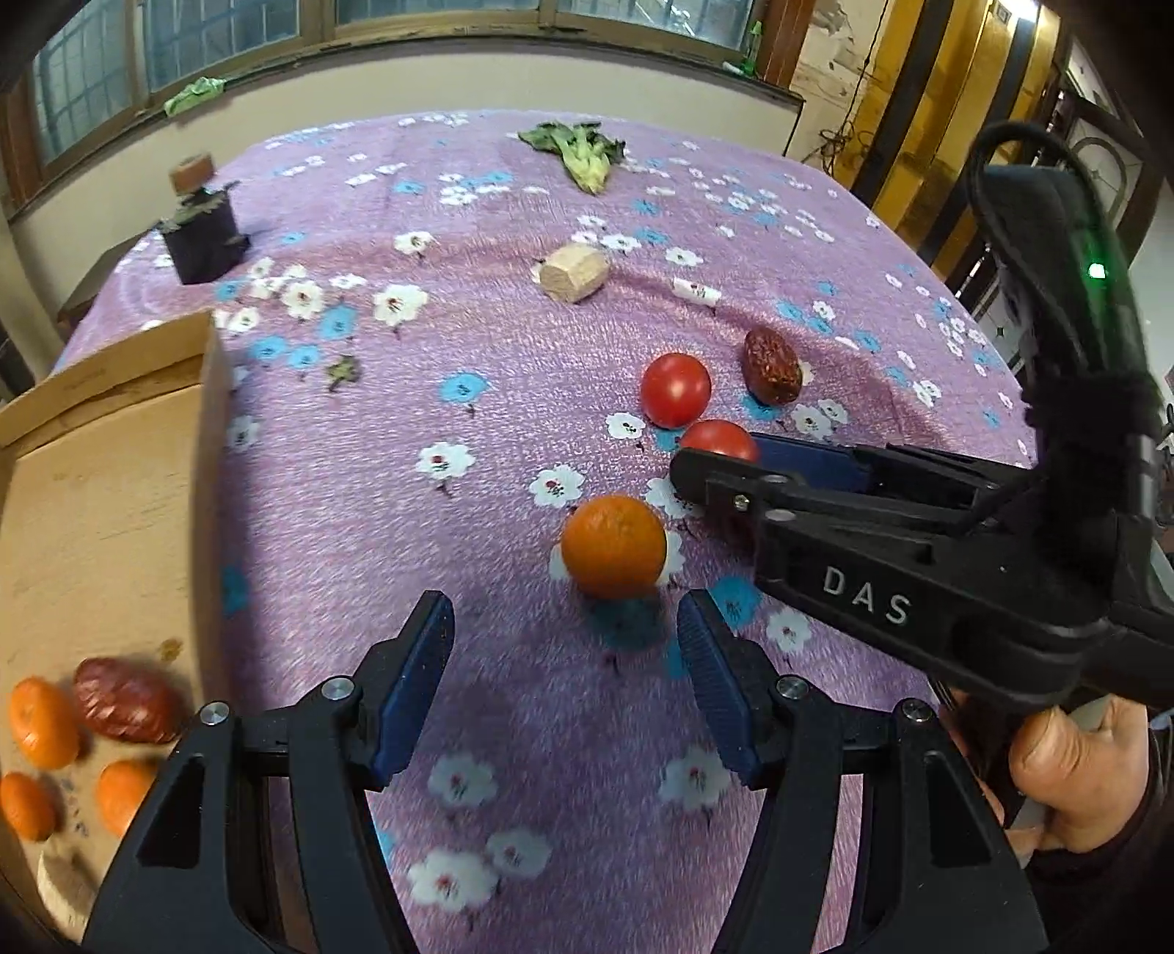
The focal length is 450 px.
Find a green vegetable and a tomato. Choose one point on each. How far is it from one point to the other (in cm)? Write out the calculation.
Green vegetable: at (588, 153), depth ≈ 32.4 cm
Tomato: at (674, 385), depth ≈ 17.4 cm
Difference across the image ≈ 25.2 cm
Depth difference = 32.4 − 17.4 = 15.0 cm
Total distance = √(difference across the image² + depth difference²) = √(25.2² + 15.0²) = 29.3 cm
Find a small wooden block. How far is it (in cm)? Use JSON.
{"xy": [572, 269], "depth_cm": 20.7}
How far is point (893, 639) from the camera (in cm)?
6.3
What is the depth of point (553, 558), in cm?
15.3
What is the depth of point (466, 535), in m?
0.154
